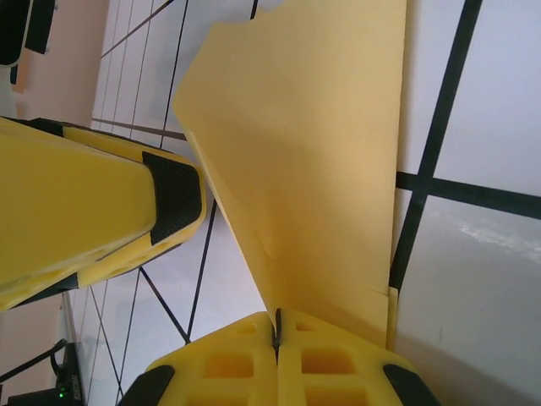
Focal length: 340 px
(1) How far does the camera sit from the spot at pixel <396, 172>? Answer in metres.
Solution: about 0.082 metres
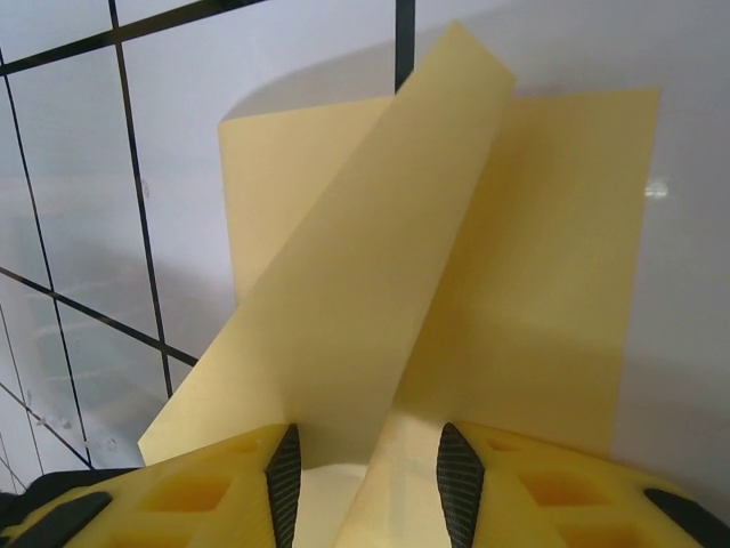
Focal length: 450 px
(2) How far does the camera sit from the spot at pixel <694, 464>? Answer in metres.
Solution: about 0.066 metres
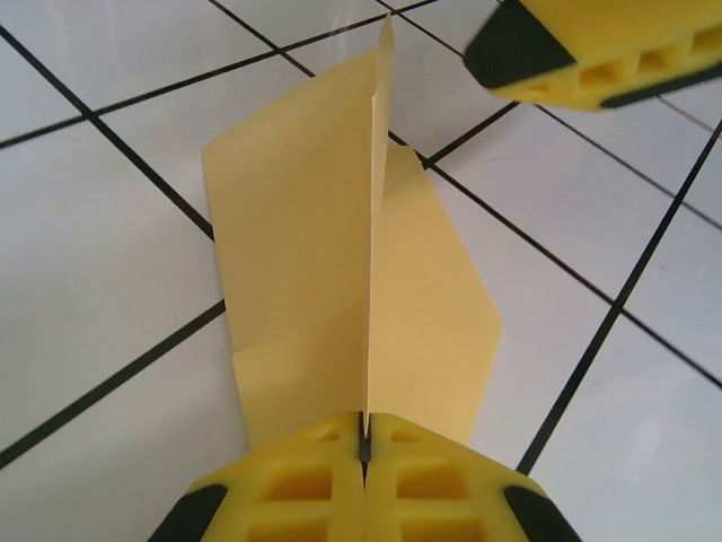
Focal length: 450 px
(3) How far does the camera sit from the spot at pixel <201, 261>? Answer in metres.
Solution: about 0.149 metres
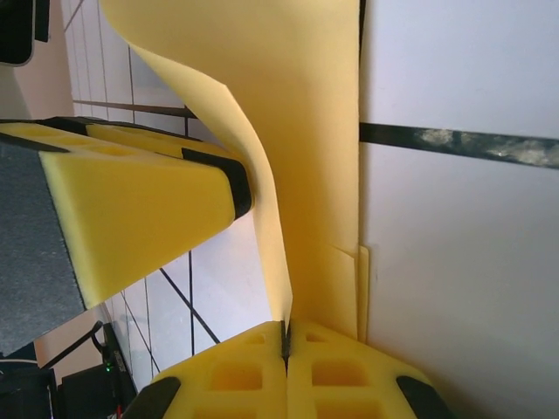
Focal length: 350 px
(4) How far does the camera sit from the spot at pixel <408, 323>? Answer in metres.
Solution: about 0.070 metres
